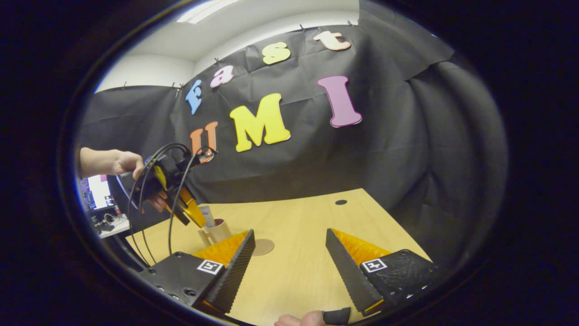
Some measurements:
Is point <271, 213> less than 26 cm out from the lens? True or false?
False.

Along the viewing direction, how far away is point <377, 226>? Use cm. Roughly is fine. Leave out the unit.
34

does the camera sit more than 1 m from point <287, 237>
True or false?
False.

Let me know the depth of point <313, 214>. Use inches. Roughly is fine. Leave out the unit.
22

